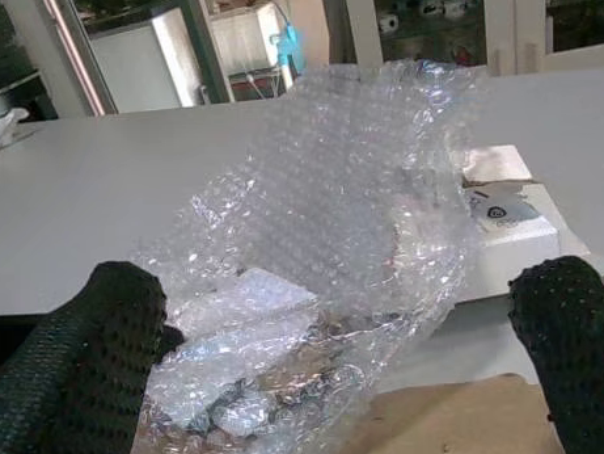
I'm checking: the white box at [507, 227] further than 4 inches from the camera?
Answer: yes
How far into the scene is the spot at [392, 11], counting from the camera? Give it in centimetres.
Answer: about 111.0 centimetres
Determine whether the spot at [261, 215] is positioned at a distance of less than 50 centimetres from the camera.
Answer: yes
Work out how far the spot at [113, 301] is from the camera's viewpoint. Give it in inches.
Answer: about 3.1 inches
